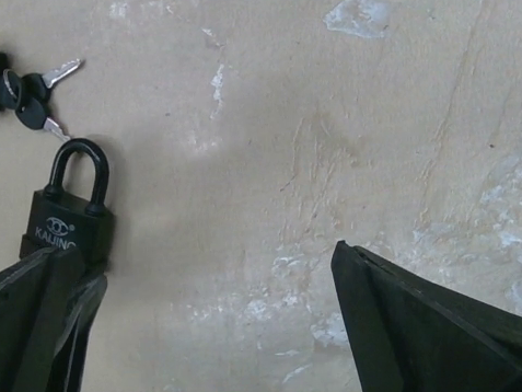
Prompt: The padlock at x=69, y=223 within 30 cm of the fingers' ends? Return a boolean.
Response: True

